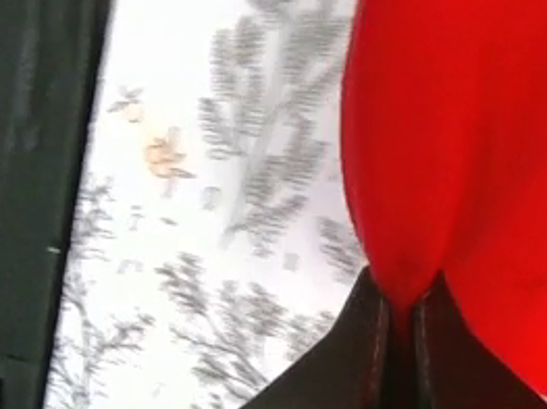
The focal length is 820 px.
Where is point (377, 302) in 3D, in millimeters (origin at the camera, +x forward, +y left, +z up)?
(122, -16, -15)

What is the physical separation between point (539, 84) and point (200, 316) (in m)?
0.12

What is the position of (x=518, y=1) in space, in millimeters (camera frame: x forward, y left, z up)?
(167, -52, 43)

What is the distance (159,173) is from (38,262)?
48 mm

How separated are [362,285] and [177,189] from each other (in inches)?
4.10

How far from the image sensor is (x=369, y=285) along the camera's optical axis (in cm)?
13.2

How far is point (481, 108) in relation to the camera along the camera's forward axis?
0.554 feet

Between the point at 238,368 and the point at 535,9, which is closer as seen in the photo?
the point at 535,9

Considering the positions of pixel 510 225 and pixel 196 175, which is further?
pixel 196 175

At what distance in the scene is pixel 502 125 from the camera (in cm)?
17.3

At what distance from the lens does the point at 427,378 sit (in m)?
0.09

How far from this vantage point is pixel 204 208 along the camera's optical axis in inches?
8.93

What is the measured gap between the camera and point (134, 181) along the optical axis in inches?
9.11

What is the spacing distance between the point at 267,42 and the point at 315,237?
52 mm

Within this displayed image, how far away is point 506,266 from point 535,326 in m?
0.02

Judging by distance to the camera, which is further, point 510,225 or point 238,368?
point 238,368

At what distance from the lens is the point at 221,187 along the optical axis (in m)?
0.22

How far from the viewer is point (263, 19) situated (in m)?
0.21

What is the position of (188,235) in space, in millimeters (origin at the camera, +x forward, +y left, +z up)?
(230, 22, -8)

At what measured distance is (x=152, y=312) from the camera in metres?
0.24

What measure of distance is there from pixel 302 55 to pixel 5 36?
0.274 feet
